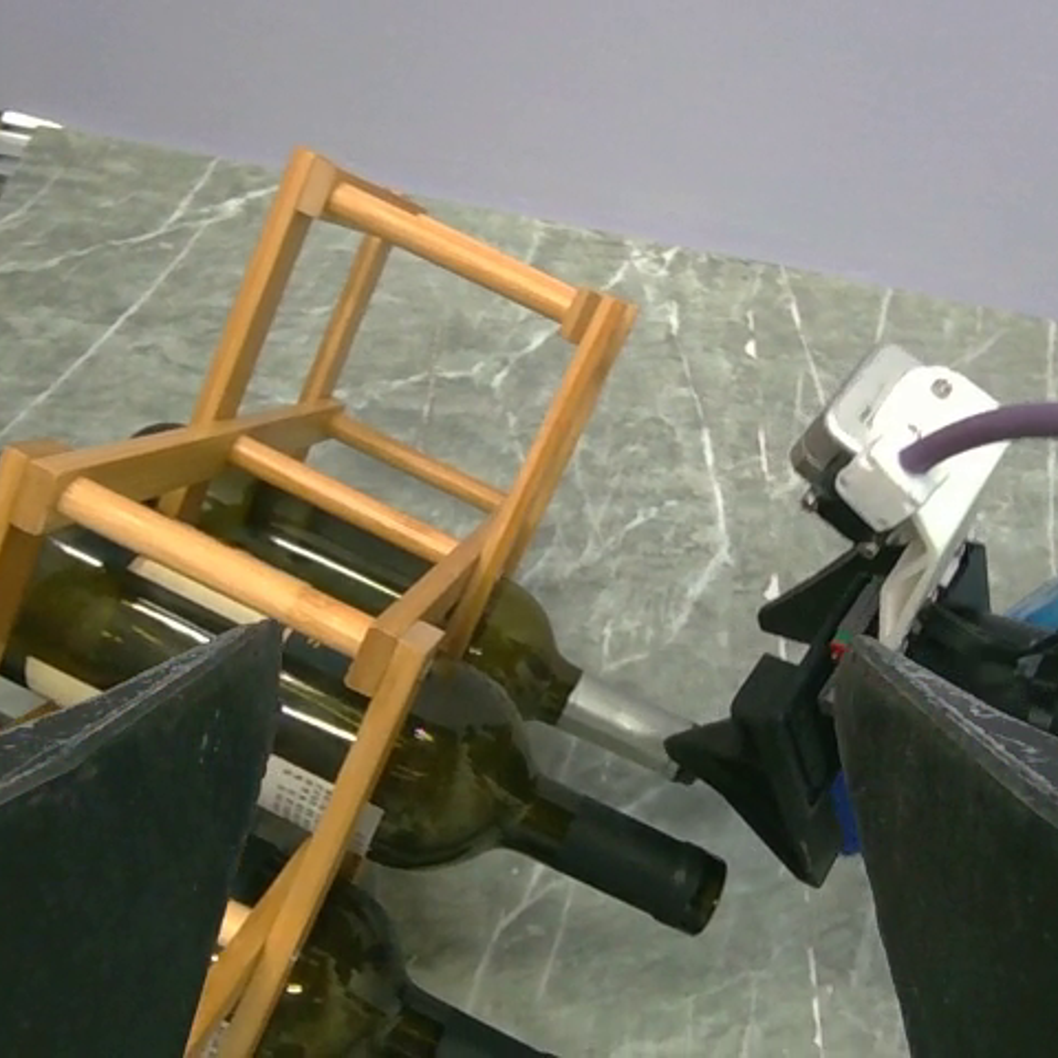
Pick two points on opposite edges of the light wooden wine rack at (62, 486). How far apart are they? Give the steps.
Actual size ≈ 12.8 cm
Edges: (3, 456), (417, 682)
Apparent size = √((417 - 3)² + (682 - 456)²) = 472 px
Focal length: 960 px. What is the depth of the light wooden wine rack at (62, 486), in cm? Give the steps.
Depth = focal length × actual size / apparent size = 960 × 12.8 / 472 = 26.0 cm
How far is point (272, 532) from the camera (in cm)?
36.9
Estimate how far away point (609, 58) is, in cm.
60.1
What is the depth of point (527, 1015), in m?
0.443
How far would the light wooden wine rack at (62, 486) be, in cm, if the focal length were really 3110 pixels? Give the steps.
Depth = focal length × actual size / apparent size = 3110 × 12.8 / 472 = 84.3 cm
